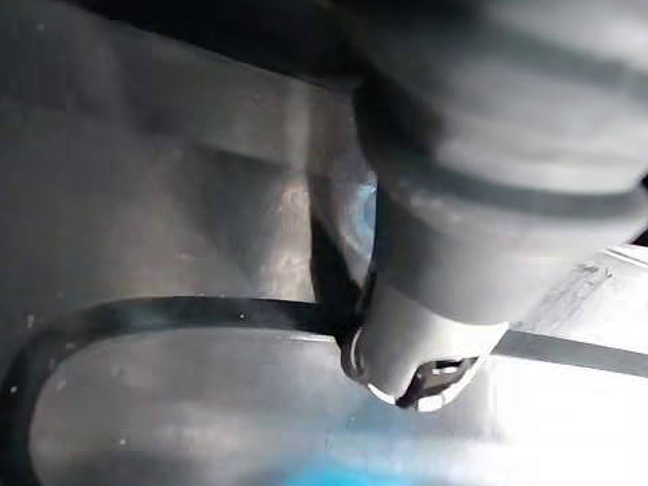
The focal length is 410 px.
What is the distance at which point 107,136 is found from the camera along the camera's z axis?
0.400 ft

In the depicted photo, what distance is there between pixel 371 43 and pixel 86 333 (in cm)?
12.5

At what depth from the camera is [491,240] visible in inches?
2.34

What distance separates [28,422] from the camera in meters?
0.138

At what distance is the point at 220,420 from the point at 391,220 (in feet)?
0.305

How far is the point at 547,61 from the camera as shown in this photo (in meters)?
0.058

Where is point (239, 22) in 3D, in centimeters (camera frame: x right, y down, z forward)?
(-2.1, -5.6, 10.2)

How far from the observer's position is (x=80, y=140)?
0.399 feet

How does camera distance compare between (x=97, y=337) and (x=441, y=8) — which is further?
(x=97, y=337)

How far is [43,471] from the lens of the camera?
142 mm

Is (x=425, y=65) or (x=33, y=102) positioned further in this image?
(x=33, y=102)

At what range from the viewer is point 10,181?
0.402 ft

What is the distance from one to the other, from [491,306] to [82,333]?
0.123 metres

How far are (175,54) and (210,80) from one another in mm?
11

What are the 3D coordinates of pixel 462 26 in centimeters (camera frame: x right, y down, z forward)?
(1.8, -2.9, 5.2)

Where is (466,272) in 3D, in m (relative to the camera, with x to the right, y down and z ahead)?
(0.024, 0.005, 0.067)

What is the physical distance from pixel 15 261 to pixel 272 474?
104mm

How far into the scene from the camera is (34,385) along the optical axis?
136mm

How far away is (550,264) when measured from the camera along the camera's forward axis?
0.063 metres

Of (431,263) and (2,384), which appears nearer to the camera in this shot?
(431,263)

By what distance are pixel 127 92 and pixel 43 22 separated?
25 mm
